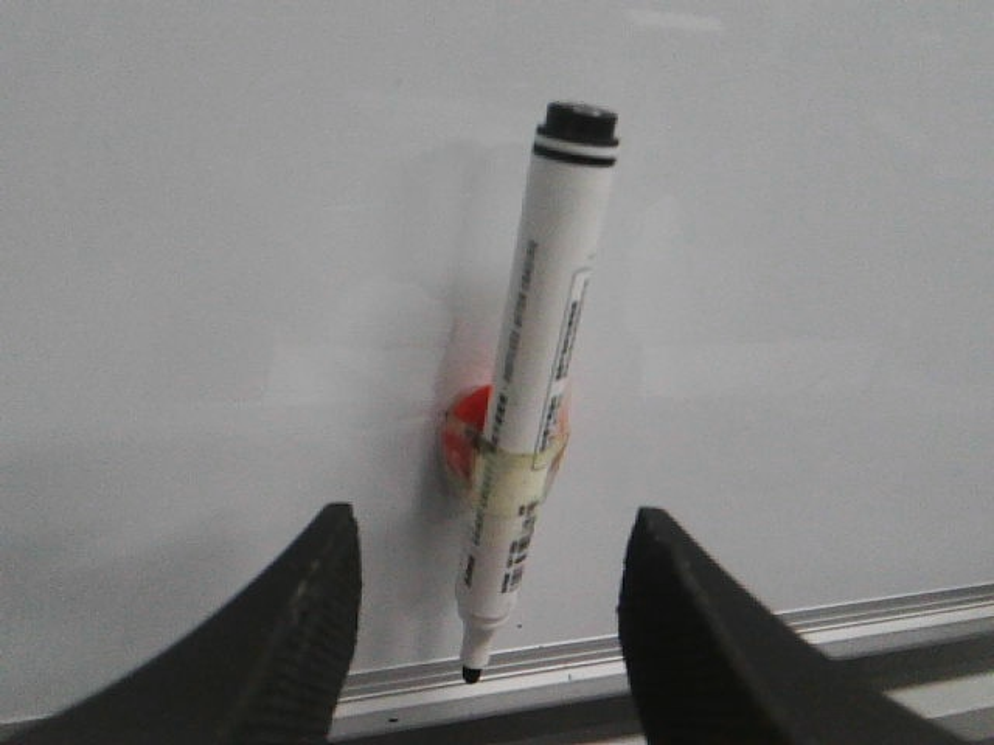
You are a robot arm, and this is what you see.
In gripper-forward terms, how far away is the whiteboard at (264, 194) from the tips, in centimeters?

~5.6 centimeters

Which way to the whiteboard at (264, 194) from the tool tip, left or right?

left

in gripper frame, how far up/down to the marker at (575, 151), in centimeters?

up 5.6 centimeters

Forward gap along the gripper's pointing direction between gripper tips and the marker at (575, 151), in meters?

~0.039 meters

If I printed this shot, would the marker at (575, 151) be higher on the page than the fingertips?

yes

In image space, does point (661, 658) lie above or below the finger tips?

below

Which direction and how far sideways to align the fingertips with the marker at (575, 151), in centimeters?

right 1.4 centimeters

